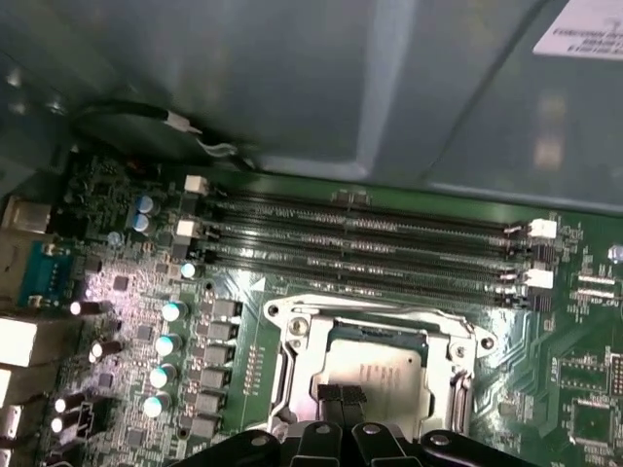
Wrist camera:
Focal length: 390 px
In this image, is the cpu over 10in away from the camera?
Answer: Nope
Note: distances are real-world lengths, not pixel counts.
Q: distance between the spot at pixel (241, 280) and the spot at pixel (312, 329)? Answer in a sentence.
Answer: The spot at pixel (241, 280) and the spot at pixel (312, 329) sit about 1.6in from each other.
